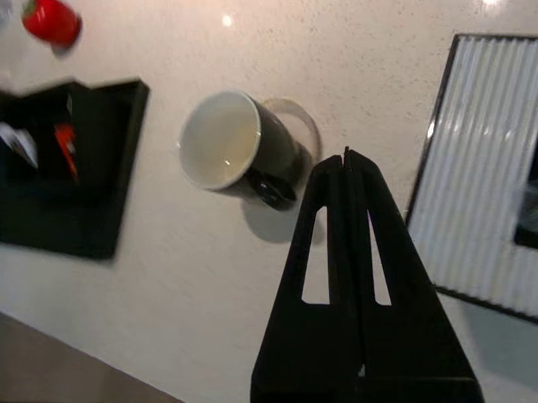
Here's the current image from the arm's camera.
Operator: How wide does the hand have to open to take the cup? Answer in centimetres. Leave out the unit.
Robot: 7.9
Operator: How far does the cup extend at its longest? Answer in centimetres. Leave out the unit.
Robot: 11.3
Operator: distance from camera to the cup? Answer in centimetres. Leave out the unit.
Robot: 37.4
